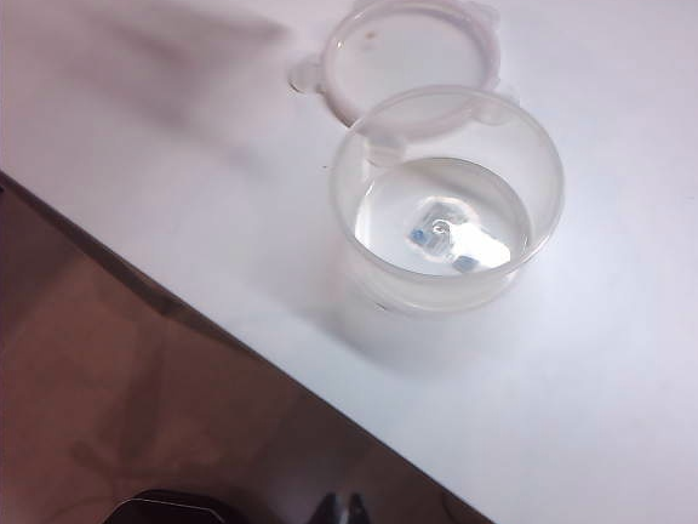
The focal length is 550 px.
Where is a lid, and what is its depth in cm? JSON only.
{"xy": [399, 43], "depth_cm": 51.4}
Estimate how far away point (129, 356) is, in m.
1.200
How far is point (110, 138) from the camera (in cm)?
48.9
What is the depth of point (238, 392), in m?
1.152
